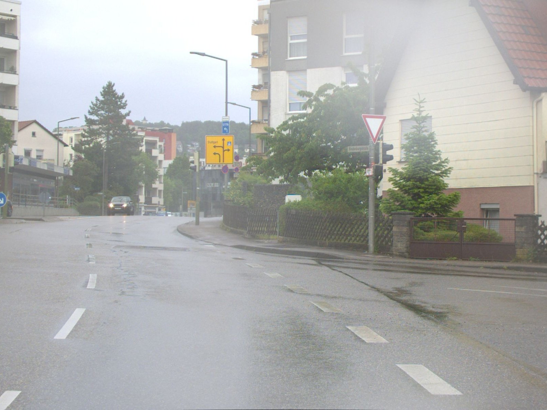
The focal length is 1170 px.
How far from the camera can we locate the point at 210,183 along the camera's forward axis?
49.3 metres

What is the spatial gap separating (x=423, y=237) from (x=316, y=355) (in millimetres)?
18137

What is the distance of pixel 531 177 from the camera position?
3091 cm

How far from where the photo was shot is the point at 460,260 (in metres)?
28.0

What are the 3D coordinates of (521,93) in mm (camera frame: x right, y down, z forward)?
(6649, -2971, 31341)

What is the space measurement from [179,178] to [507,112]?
101 feet

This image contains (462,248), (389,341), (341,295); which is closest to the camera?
(389,341)

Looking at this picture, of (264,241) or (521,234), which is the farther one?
(264,241)

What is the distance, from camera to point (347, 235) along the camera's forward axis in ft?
103

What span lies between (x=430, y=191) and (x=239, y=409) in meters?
22.1

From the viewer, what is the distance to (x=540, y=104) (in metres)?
30.6

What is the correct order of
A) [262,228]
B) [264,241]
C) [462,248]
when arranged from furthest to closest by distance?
[262,228]
[264,241]
[462,248]

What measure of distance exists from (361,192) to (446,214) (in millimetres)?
4528

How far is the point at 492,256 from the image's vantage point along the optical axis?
1082 inches

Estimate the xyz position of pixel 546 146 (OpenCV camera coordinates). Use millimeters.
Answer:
(7108, -1521, 30531)

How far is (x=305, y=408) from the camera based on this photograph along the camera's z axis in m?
8.35

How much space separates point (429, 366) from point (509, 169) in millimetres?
21766

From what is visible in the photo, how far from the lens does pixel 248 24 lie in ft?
197

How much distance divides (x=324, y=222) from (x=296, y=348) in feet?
68.5

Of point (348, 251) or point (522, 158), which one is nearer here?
point (348, 251)

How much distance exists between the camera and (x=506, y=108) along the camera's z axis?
31.9 meters

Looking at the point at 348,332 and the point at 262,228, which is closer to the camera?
the point at 348,332

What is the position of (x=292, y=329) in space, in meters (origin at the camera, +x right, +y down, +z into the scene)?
(0.21, 1.40, 13.28)
